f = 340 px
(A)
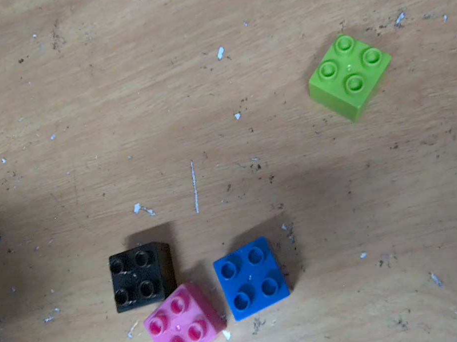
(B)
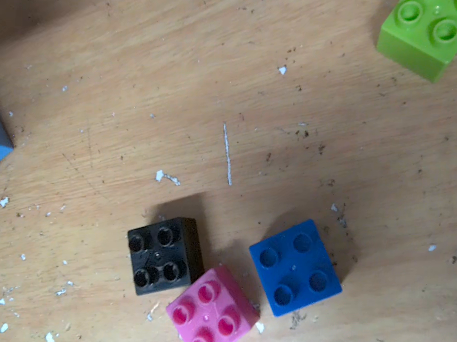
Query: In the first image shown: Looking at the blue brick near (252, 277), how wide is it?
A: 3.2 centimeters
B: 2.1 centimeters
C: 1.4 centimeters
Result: A
